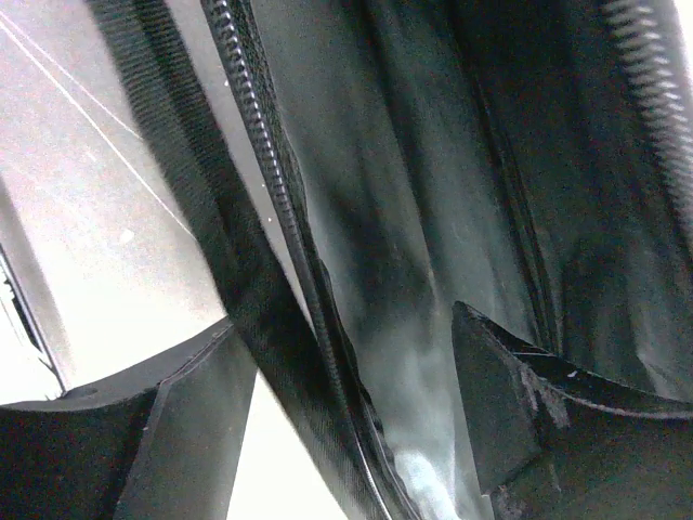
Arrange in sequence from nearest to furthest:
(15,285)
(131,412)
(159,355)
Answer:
(131,412) < (159,355) < (15,285)

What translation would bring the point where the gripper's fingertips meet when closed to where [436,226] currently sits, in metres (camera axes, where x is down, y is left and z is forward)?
(-0.035, -0.039, 0.050)

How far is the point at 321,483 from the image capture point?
0.834 feet

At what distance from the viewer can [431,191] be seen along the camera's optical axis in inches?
7.67

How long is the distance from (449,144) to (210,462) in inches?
5.99

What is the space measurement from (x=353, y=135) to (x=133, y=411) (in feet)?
0.48

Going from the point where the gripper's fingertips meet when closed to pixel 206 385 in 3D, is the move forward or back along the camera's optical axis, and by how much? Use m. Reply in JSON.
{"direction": "back", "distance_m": 0.052}

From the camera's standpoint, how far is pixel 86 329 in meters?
0.17

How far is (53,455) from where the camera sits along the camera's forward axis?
2.00 inches

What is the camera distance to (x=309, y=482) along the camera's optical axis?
24.8cm

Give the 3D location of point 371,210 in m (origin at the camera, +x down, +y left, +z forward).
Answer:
(-0.023, -0.009, 0.194)

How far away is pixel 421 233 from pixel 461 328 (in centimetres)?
7.4

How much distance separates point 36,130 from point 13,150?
1.0 centimetres

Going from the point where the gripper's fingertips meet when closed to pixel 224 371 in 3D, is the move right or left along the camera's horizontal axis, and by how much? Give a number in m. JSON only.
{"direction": "left", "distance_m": 0.034}

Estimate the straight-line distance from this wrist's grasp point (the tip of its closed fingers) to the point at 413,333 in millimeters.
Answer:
69

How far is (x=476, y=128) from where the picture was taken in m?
0.18

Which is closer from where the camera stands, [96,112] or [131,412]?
[131,412]

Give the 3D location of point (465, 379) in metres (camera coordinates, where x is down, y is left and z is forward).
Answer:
(0.037, -0.035, 0.130)

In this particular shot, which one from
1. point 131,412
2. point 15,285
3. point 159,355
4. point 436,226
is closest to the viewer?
point 131,412

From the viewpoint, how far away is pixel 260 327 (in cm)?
13.9

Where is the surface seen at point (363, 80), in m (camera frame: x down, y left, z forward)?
(-0.076, -0.005, 0.179)

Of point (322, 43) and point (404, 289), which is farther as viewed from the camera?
point (404, 289)

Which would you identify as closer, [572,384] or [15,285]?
[572,384]

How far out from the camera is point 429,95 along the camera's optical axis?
0.594ft

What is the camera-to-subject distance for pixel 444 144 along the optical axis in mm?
187

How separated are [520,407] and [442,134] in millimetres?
131

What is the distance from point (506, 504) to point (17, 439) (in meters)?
0.09
